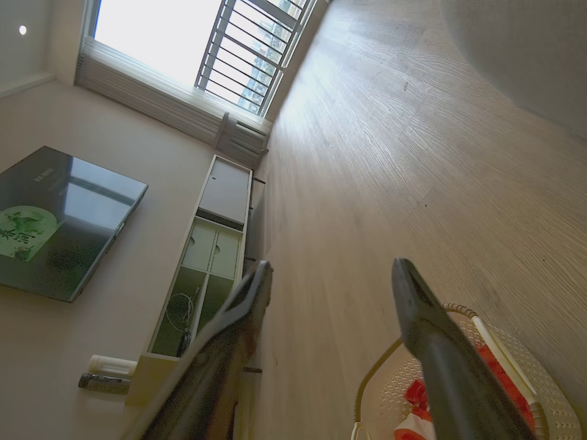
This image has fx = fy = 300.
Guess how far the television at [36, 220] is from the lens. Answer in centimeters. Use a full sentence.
The camera is separated from the television at [36, 220] by 185.3cm.
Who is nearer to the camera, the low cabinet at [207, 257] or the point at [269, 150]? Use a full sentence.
For the low cabinet at [207, 257] versus the point at [269, 150], closer to the camera is the low cabinet at [207, 257].
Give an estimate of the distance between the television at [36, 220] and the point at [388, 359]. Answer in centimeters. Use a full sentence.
The distance of the television at [36, 220] from the point at [388, 359] is about 213.5cm.
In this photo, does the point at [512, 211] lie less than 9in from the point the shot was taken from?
No
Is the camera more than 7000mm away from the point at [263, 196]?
No
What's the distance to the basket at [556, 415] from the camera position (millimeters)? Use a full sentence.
In camera coordinates, the basket at [556, 415] has a depth of 282mm.
